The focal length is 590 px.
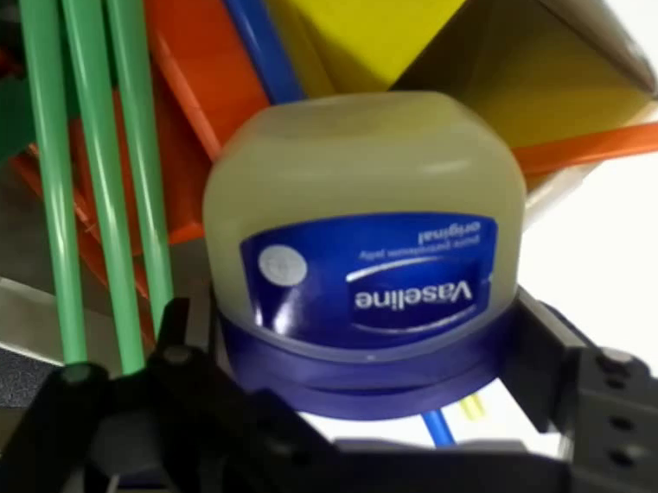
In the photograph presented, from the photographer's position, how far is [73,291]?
0.533 feet

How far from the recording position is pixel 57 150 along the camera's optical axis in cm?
13.9

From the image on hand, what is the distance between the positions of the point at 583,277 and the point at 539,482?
305 millimetres

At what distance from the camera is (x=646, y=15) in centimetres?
25.9

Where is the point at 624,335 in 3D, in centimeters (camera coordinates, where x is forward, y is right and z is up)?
(41.9, 18.7, -5.7)

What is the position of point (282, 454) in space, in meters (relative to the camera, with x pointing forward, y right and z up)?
(0.087, -0.007, -0.030)

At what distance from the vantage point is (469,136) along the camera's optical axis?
128 mm

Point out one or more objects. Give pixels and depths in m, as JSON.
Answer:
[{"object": "pale yellow plastic jar", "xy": [363, 177], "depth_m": 0.123}]

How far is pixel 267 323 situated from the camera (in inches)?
5.27

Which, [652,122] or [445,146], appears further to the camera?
[652,122]

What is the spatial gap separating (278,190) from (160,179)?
0.143 ft

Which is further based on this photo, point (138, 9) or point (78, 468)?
point (138, 9)

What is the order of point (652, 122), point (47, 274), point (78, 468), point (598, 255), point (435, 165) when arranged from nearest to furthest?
point (78, 468), point (435, 165), point (652, 122), point (47, 274), point (598, 255)

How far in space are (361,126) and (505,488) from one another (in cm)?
7.5

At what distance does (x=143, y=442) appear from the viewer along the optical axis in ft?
0.357

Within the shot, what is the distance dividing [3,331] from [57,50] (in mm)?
107

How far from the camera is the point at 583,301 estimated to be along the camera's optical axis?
1.272 feet

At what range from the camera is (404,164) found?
0.405 feet
